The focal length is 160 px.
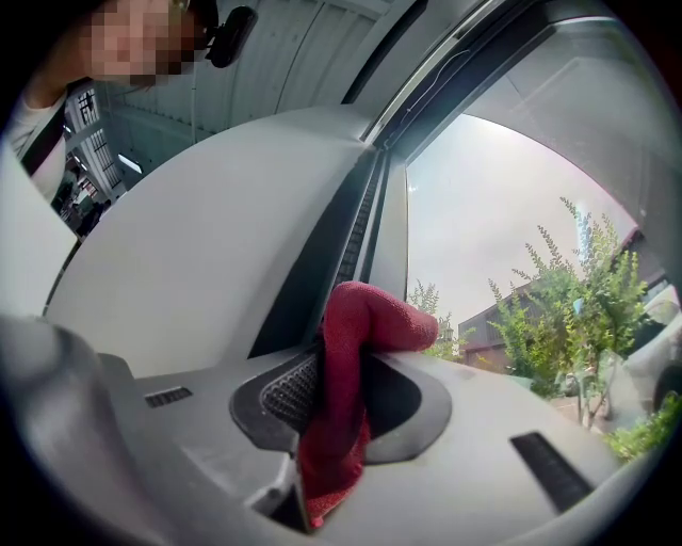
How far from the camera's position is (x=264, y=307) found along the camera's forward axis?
0.142 meters

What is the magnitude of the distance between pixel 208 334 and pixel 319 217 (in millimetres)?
191

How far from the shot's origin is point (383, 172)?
289 mm

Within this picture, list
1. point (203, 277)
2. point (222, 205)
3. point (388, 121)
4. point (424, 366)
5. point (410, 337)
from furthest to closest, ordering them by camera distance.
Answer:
point (388, 121) > point (222, 205) > point (203, 277) > point (410, 337) > point (424, 366)

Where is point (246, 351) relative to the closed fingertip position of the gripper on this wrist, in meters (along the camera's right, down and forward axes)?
(-0.078, 0.019, 0.012)

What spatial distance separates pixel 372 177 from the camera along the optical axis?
258mm

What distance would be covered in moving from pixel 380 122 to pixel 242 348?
59.5 cm

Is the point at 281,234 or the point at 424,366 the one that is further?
the point at 281,234

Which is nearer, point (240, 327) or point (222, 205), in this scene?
point (240, 327)

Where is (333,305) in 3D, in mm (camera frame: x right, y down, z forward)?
(-7, 23, 98)

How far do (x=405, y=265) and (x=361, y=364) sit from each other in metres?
0.142

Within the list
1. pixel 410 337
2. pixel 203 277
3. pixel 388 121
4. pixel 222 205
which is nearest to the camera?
pixel 410 337

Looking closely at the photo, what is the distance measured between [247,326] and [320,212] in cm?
17.4

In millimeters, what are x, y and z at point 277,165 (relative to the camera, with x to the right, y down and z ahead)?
(-107, -166, 222)

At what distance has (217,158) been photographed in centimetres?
17.1

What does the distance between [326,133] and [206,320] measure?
0.479 metres

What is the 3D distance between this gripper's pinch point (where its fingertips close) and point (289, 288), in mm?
79

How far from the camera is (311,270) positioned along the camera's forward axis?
17.9cm

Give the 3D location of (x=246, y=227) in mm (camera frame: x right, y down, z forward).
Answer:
(-110, -46, 163)

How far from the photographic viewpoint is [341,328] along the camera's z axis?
0.308ft

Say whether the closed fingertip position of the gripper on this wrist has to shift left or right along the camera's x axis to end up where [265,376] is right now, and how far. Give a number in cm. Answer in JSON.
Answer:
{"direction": "left", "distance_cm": 2.5}

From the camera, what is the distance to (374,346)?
9.5 cm

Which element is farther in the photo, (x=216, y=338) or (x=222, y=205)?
(x=222, y=205)

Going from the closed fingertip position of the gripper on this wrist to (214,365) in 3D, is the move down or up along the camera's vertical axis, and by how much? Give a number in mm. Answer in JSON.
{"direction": "down", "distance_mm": 28}

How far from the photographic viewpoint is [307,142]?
0.293m

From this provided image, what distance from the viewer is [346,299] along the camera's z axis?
9.7 cm

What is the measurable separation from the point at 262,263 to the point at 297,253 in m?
0.042
